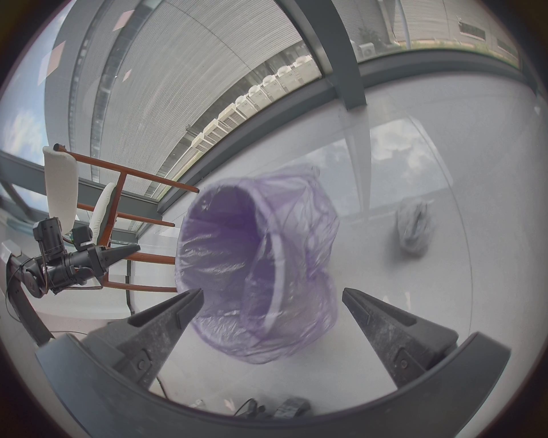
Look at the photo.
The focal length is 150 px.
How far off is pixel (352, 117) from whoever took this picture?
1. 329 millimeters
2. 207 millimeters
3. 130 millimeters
1
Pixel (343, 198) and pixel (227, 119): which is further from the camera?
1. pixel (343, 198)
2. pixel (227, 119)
2
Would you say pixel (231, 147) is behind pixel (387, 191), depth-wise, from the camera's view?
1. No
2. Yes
2
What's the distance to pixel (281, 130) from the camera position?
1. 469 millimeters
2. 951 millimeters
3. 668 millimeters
1
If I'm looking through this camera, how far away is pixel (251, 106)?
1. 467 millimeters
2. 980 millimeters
1
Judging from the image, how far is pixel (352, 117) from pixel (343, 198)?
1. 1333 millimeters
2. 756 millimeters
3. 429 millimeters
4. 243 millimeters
4
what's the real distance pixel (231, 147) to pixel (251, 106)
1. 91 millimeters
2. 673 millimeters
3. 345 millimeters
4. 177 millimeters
4
